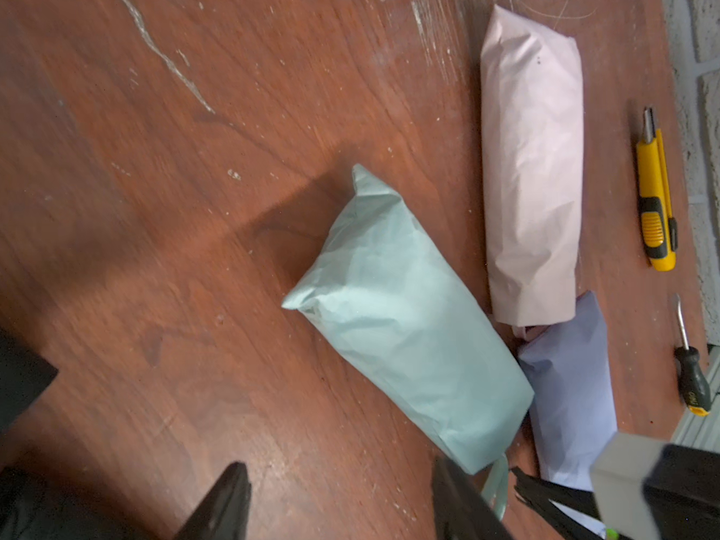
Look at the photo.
1. fingertips to the yellow utility knife under 30 inches?
yes
